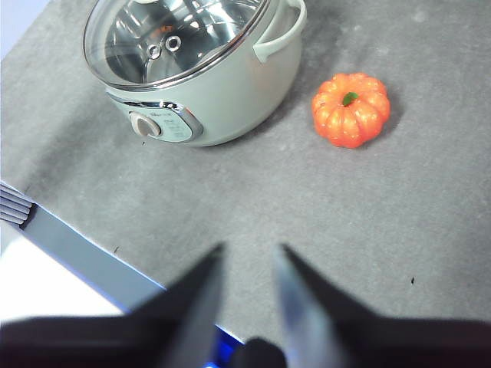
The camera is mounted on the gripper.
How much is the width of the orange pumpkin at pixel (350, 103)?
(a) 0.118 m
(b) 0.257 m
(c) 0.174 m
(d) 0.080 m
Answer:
(d)
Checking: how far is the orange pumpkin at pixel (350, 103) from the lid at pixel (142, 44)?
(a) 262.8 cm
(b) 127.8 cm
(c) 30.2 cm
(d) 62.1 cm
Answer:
(c)
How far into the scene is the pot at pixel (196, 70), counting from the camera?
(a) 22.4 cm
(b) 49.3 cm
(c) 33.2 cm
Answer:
(c)
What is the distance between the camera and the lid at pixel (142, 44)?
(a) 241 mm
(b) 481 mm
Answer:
(b)
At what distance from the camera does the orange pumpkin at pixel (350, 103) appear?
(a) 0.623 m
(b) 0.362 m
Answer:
(b)
